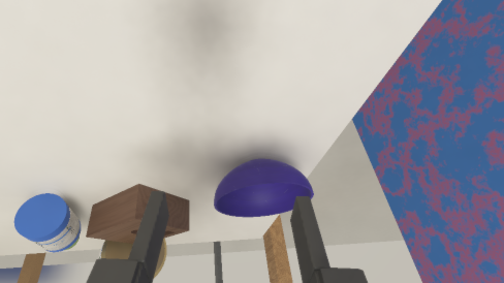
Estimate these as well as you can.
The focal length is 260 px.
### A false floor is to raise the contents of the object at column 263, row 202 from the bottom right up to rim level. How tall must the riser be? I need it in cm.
3.3 centimetres.

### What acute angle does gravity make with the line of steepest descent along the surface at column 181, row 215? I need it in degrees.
0°.

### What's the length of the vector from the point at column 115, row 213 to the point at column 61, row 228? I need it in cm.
5.4 centimetres.

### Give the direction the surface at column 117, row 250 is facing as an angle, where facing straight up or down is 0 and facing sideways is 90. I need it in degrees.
90°.

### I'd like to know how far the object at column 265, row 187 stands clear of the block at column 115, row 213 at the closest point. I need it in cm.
6.6 centimetres.

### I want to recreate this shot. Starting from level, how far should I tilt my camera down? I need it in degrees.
31°.

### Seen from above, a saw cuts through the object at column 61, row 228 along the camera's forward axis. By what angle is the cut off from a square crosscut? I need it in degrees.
73°.

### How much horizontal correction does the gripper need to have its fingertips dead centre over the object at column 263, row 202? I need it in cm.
12.7 centimetres.

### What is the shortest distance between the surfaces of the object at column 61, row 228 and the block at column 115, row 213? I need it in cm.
1.4 centimetres.

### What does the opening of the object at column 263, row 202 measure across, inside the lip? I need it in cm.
8.9 centimetres.

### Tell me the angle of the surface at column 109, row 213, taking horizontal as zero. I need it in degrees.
90°.

